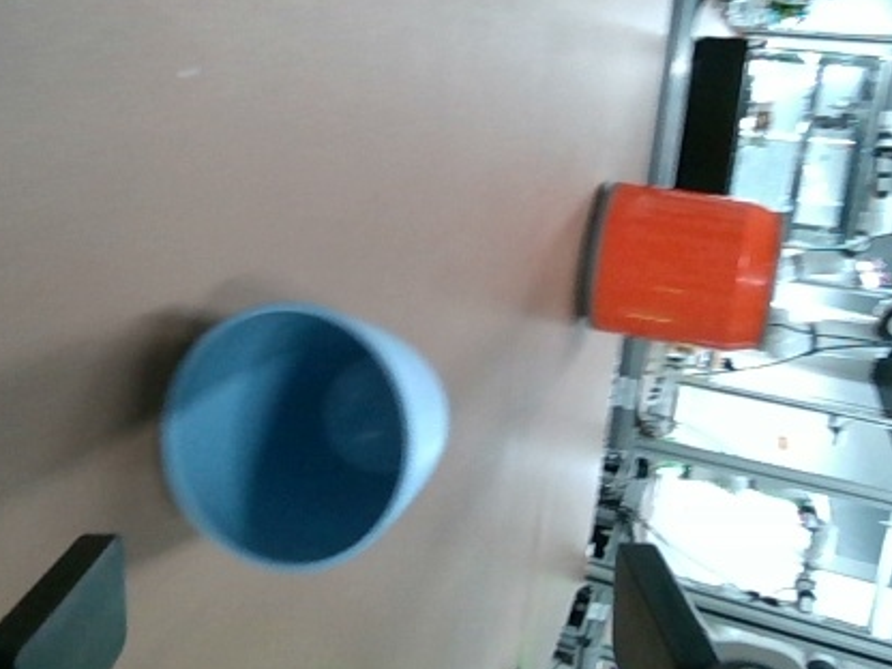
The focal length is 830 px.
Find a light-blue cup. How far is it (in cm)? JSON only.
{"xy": [303, 417], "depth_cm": 31.5}
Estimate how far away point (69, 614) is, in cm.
12.9
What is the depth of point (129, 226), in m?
0.229
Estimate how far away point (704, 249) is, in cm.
87.5
